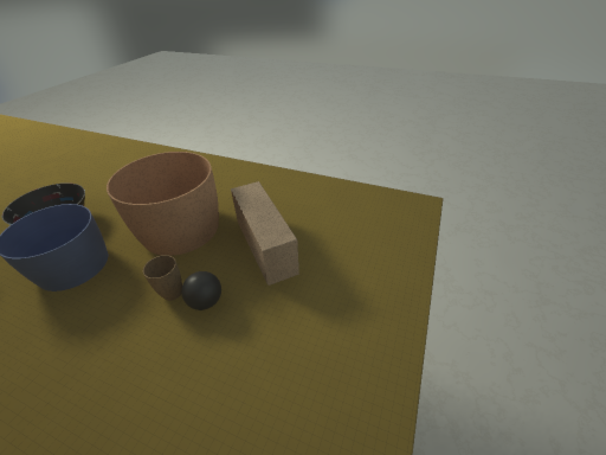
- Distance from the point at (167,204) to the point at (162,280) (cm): 12 centimetres
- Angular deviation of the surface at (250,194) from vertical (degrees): 90 degrees
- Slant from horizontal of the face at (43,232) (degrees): 84 degrees
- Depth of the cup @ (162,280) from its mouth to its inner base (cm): 6 centimetres
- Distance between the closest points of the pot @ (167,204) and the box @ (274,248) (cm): 3 centimetres
